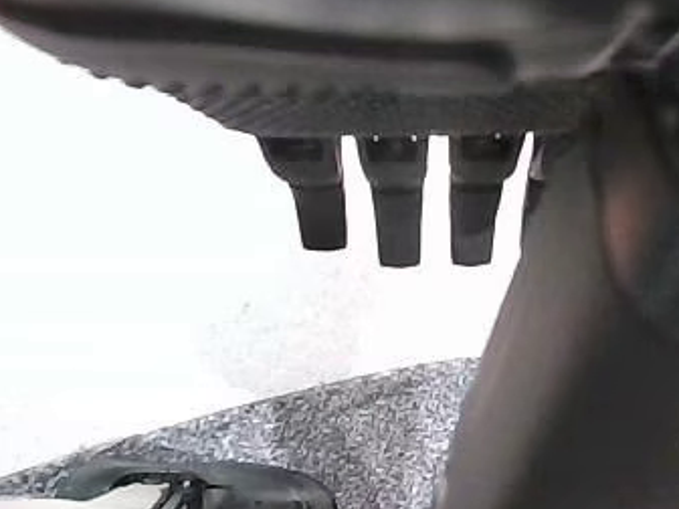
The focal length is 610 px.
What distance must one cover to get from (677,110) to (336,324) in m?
0.496

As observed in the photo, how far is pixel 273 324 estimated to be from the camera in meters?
0.540

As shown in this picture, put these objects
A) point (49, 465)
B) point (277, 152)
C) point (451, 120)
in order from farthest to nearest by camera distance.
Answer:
point (49, 465), point (277, 152), point (451, 120)

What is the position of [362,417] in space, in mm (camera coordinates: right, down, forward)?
(21, 141, 522)

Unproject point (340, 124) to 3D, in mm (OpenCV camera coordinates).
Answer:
(0, -18, 86)

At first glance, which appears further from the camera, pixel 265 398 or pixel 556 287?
pixel 265 398

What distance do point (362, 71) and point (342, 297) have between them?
49.0 centimetres

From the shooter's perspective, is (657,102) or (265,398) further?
(265,398)

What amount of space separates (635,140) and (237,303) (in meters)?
0.498

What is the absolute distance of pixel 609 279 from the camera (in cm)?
6.5

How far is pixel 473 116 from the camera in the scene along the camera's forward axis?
0.254 ft

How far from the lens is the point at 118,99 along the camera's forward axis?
59.1cm

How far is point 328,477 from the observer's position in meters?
0.505

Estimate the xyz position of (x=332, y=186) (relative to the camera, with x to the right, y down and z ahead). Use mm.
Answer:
(-1, -18, 167)

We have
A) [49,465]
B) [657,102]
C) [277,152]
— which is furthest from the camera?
[49,465]

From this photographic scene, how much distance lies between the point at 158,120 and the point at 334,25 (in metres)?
0.558

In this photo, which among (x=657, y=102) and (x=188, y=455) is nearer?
(x=657, y=102)

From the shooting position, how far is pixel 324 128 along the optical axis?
3.42 inches

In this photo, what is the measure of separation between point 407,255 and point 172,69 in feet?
0.373

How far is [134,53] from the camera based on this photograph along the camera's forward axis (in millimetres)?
66

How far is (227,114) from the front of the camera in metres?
0.082

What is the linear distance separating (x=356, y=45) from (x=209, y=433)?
48.8cm

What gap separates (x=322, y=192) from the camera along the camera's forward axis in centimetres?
16.8
